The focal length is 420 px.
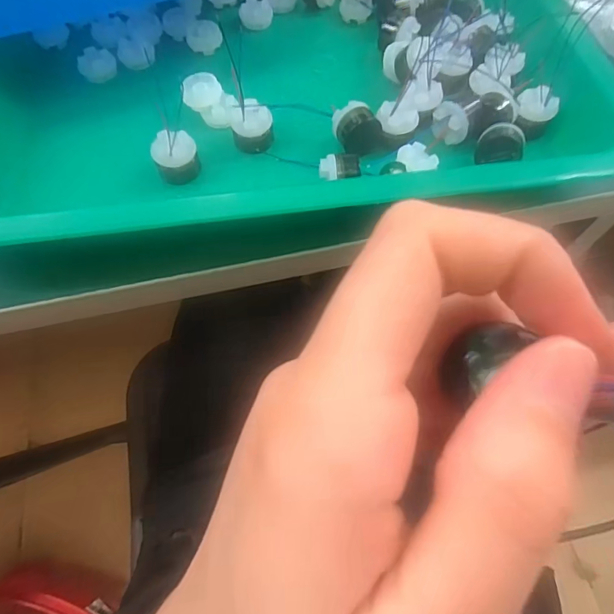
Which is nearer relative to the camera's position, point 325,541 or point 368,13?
point 325,541

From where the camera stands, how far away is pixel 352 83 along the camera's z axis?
24.4cm

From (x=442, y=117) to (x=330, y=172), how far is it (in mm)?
72

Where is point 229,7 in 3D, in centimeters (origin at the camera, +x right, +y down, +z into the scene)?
(-5.2, -20.1, 28.2)

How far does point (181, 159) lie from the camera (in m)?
0.204

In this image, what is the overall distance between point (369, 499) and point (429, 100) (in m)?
0.214

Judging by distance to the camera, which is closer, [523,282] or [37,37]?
[523,282]

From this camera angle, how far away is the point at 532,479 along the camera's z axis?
0.200ft

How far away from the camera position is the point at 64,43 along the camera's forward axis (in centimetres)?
26.0

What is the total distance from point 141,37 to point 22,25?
0.069 meters

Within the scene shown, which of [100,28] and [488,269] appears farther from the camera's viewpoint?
[100,28]

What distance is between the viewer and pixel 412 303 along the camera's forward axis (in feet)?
0.222

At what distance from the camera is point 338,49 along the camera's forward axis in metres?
0.260

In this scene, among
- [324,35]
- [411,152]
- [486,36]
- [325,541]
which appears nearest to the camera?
[325,541]

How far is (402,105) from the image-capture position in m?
0.217

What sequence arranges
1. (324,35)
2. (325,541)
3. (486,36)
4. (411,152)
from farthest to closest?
(324,35)
(486,36)
(411,152)
(325,541)

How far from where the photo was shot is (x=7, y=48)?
239 millimetres

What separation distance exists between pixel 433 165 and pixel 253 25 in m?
0.159

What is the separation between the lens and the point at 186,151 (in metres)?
0.205

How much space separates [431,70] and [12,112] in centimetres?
22.3

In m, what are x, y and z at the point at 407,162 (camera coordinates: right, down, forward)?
(0.049, -0.070, 0.204)

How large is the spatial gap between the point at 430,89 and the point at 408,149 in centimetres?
4.3

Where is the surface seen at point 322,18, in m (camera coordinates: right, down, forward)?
(0.010, -0.191, 0.279)
